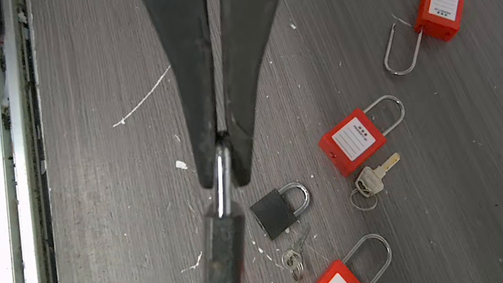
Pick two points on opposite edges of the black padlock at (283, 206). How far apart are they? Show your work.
True size ≈ 3.1 cm
Edge pixels: (271, 191), (294, 221)
Size in the image = √((294 − 271)² + (221 − 191)²) = 38 px
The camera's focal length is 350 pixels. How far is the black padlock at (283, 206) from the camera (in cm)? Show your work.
Distance from the camera = focal length × true size / size in the image = 350 × 3.1 / 38 = 28.6 cm
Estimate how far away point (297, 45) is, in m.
0.36
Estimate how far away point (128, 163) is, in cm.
32.0
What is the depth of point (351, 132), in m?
0.32
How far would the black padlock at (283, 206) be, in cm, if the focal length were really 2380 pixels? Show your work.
Distance from the camera = focal length × true size / size in the image = 2380 × 3.1 / 38 = 194.2 cm
